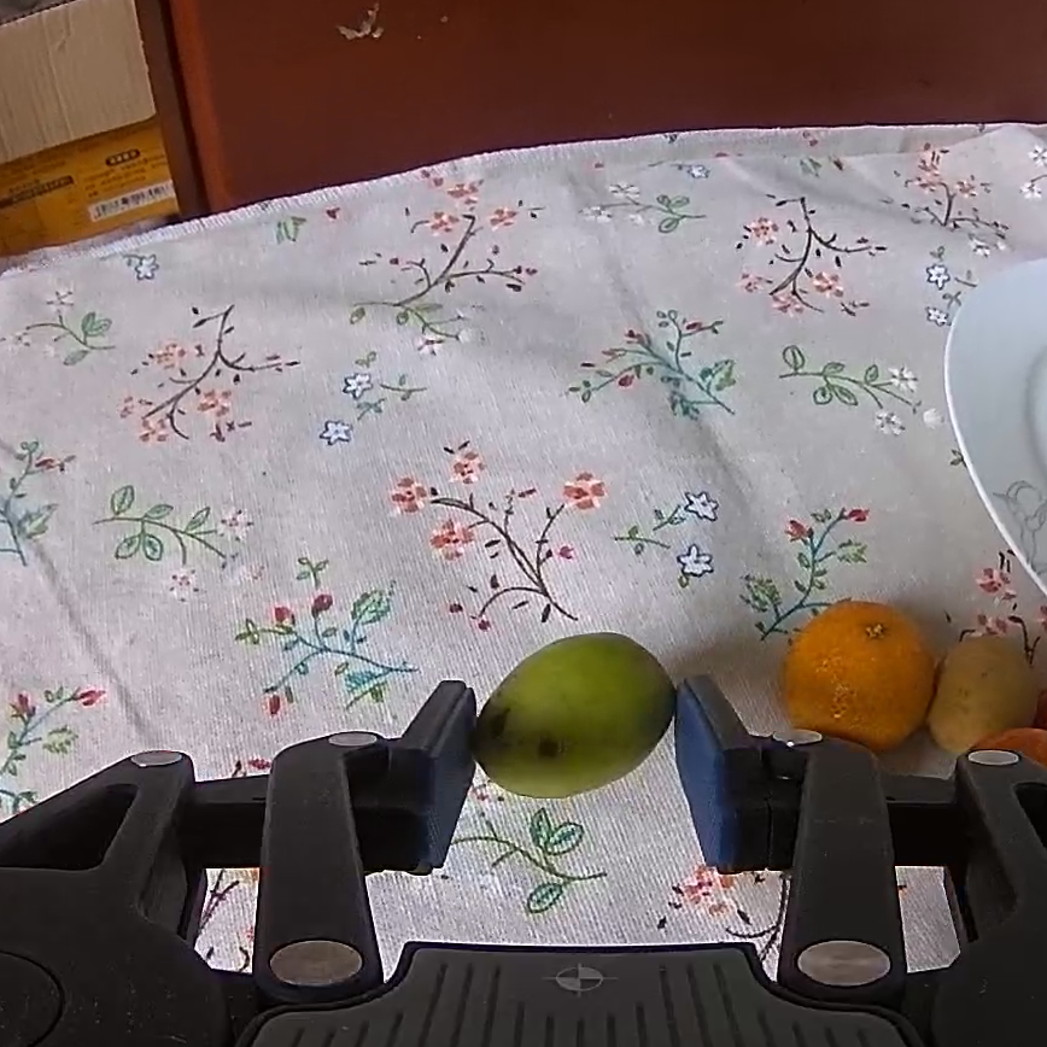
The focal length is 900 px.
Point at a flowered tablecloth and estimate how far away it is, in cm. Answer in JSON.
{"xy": [338, 436], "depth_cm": 24.6}
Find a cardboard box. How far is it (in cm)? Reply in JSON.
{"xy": [37, 122], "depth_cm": 35.2}
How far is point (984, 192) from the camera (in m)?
0.352
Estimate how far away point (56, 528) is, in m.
0.218
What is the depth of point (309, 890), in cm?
7.1
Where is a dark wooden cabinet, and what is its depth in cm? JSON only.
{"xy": [665, 1], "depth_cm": 28.8}
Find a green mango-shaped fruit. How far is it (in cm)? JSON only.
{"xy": [573, 713], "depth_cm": 14.7}
